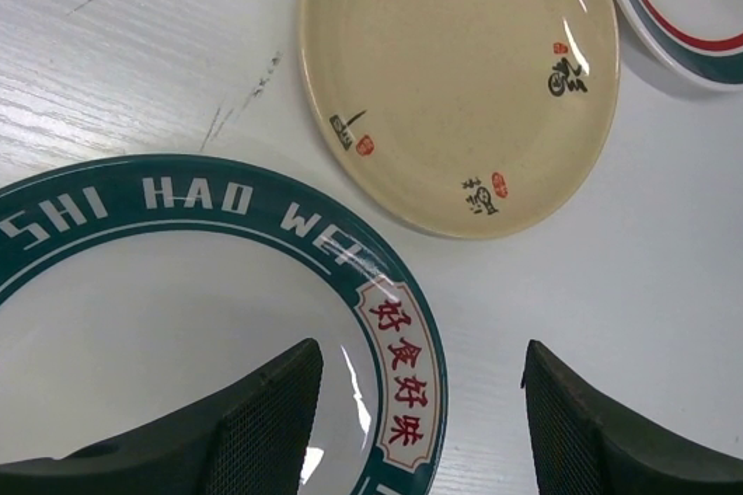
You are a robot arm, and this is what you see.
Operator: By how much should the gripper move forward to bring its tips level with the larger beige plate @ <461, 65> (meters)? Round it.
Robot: Around 0.14 meters.
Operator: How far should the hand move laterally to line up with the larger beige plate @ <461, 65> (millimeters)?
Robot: Right by 13 millimeters.
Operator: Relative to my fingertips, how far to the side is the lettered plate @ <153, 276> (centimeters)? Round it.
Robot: Left by 10 centimeters.
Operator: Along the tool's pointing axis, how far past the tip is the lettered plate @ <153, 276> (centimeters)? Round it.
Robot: Around 4 centimeters.
